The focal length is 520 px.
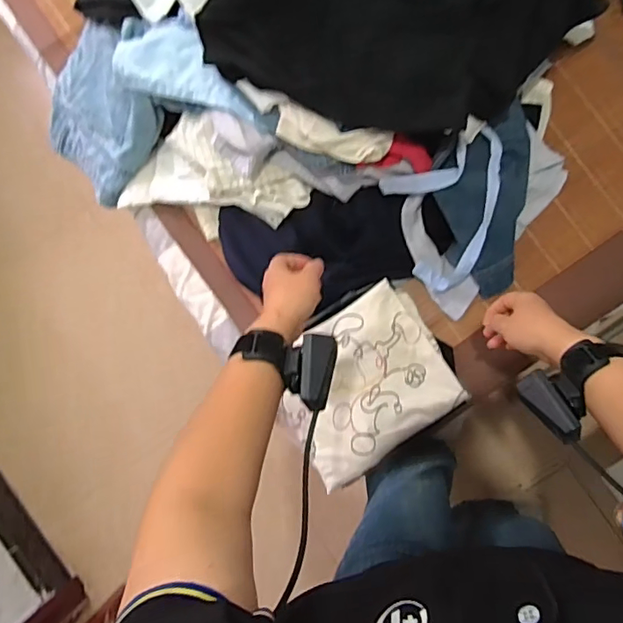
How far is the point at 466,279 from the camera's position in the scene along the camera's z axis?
84.7 centimetres

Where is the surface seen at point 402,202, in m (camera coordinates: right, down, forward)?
(0.144, -0.169, 0.796)

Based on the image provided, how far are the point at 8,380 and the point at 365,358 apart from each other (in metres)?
1.11

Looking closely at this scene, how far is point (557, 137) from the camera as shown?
0.82m

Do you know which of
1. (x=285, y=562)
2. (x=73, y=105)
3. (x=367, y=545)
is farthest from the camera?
(x=285, y=562)

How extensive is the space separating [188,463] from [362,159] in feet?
1.54

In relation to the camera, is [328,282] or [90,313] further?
[90,313]

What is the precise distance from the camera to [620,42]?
0.79 meters

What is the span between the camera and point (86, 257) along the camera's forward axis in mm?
1436

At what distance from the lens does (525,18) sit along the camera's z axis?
0.64m

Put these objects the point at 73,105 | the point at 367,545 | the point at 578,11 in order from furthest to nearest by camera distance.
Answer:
the point at 73,105 > the point at 578,11 > the point at 367,545

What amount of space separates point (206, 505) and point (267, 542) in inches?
40.40

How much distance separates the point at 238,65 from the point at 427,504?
624 mm

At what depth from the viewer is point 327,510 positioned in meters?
1.26

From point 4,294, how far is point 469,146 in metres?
1.28

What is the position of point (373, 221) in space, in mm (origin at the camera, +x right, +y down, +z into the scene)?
(98, -138, 796)

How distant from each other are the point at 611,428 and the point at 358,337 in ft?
1.35

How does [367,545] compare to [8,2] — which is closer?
[367,545]

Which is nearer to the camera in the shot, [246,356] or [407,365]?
[246,356]

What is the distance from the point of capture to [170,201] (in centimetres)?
86.0

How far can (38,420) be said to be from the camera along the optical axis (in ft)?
4.72

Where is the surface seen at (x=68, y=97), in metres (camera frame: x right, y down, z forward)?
(-0.390, -0.346, 0.869)

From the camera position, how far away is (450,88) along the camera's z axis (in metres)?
0.61
